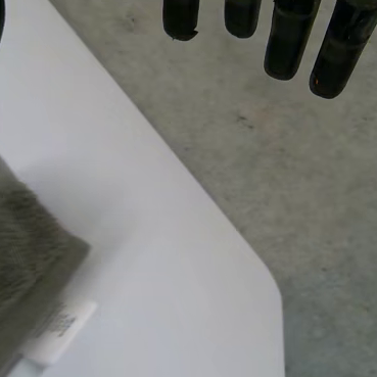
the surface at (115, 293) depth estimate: 30.4 cm
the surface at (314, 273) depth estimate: 61.9 cm
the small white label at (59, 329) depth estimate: 24.4 cm
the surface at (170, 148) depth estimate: 59.6 cm
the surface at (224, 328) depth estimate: 40.8 cm
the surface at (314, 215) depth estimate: 59.0 cm
